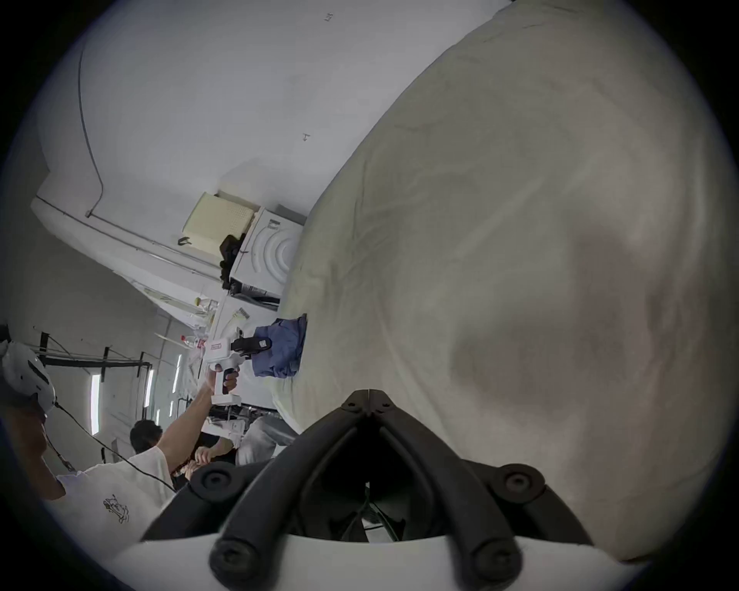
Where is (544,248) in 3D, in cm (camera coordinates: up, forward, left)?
(3.1, 11.1, -11.4)

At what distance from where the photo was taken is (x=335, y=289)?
402 mm

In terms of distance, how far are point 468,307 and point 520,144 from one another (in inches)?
6.32

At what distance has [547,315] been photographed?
10.0cm

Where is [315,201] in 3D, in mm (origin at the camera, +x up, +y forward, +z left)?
(656, 1407, 377)

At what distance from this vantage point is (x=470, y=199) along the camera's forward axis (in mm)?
179

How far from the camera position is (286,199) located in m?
1.406

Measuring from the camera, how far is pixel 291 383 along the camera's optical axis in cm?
50.0

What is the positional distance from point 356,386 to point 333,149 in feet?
3.953

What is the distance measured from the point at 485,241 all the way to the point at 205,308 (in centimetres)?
135.2

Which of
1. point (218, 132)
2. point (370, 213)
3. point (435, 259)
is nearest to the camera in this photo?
point (435, 259)

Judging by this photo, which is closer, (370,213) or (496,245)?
(496,245)

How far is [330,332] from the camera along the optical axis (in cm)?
36.3

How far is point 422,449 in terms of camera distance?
0.058 metres

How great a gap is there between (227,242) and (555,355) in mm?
1533

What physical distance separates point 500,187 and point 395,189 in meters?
0.201

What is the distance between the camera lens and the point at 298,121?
33.53 inches

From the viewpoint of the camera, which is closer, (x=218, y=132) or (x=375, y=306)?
(x=375, y=306)

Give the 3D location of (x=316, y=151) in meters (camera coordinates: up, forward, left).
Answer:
(0.810, 1.032, 0.299)

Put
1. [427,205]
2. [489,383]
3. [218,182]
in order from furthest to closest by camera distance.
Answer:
[218,182] > [427,205] > [489,383]

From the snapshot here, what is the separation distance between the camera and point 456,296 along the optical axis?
167mm

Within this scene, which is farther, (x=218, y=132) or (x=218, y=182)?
(x=218, y=182)

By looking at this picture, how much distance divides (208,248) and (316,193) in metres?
0.891
